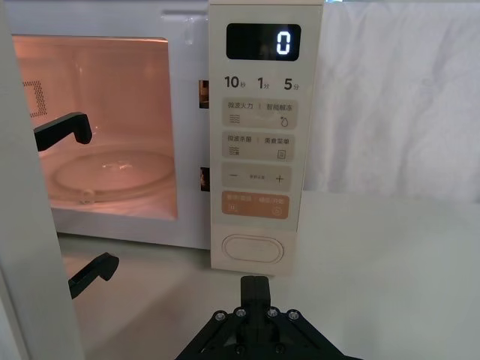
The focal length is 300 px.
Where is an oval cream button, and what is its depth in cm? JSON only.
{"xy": [245, 247], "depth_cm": 27.8}
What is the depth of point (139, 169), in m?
0.44
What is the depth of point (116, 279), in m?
0.29
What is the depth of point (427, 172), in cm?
55.0
